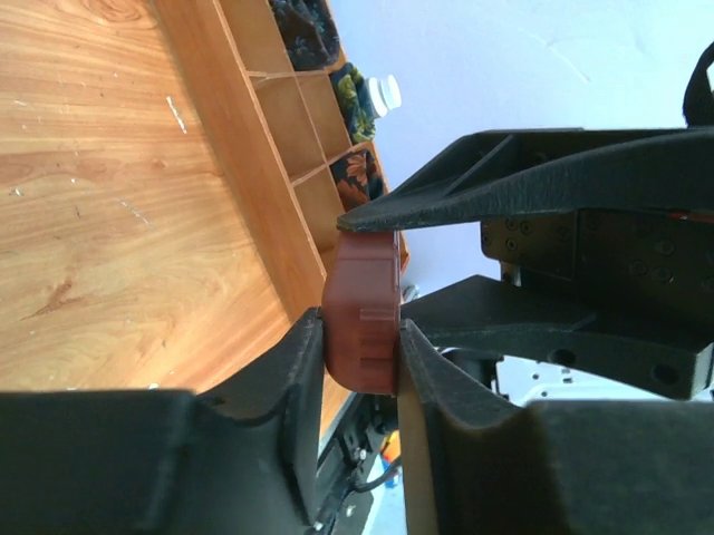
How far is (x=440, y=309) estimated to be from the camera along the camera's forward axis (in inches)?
7.23

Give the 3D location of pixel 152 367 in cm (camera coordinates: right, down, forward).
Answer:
(-12.1, 5.5, 24.8)

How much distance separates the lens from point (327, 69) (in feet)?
1.52

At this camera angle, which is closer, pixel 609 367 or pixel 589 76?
pixel 609 367

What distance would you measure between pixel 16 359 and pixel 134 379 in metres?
0.06

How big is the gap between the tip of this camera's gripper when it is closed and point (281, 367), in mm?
56

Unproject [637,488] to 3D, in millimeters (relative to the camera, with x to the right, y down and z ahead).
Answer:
(19, 15, 30)

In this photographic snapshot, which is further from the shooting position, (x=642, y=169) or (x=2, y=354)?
(x=2, y=354)

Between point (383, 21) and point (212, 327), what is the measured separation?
1.954 feet

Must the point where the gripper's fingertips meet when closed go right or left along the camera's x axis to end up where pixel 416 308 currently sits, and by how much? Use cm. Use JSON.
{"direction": "right", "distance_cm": 2.3}

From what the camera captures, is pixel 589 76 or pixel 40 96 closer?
pixel 40 96

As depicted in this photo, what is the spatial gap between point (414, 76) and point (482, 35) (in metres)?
0.12

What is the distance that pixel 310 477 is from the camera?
10.3 cm

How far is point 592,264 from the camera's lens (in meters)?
0.17

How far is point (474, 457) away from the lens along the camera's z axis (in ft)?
0.16

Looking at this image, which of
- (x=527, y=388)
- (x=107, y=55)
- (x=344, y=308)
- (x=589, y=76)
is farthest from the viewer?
(x=589, y=76)

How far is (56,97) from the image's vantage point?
0.740 ft

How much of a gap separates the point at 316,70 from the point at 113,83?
0.681 ft

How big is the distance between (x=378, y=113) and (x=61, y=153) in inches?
16.02

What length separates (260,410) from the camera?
6.9 centimetres

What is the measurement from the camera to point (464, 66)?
67.0 cm

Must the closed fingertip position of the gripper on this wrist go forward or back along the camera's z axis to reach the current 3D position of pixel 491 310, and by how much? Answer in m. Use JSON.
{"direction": "forward", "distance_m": 0.028}

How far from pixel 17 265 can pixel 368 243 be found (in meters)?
0.16

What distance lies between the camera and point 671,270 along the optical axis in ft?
0.48

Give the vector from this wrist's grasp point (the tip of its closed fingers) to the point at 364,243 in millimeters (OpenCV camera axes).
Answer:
(1, -28, 1)

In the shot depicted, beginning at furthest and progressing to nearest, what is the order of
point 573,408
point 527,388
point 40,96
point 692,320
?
point 527,388, point 40,96, point 692,320, point 573,408

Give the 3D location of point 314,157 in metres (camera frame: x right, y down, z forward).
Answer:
(-0.047, -0.106, 0.407)
